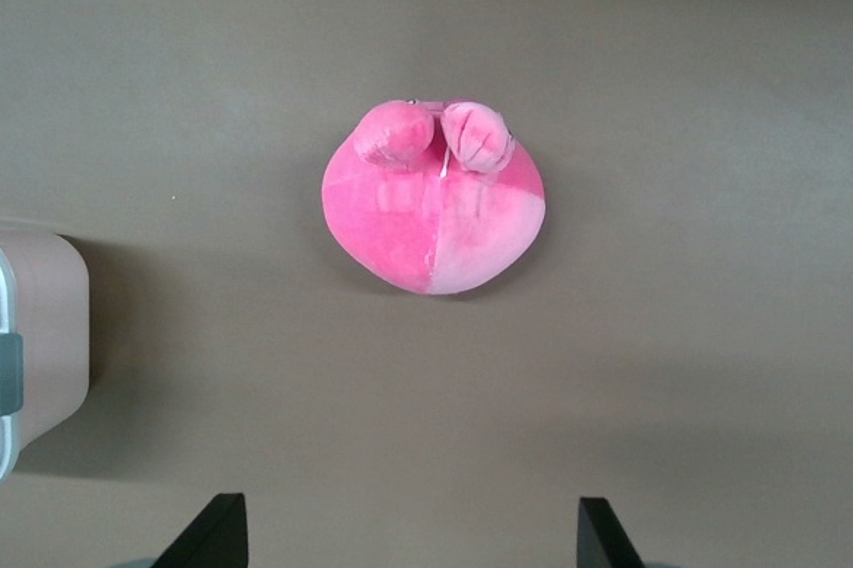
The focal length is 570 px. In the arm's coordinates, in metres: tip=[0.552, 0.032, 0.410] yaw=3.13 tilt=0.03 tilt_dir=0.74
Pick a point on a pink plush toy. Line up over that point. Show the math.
Pink plush toy: at (433, 201)
Where the gripper would land: (449, 311)
Gap right in the image ≈ -0.006 m
Gap up in the image ≈ 0.102 m
Image right, in the arm's axes = (cos(yaw), sin(yaw)) = (cos(3.13), sin(3.13)) = (-1.000, 0.012)
Image up, in the arm's axes = (-sin(yaw), cos(yaw)) = (-0.012, -1.000)
Move = gap right * image right + gap up * image up = -0.006 * (-1.000, 0.012) + 0.102 * (-0.012, -1.000) = (0.005, -0.102) m
Goal = tip + move = (0.552, 0.032) + (0.005, -0.102) = (0.557, -0.070) m
Distance to move = sqrt(0.005^2 + (-0.102)^2) = 0.102 m
Lined up already (within 0.02 m)? 0.102 >= 0.02, so no
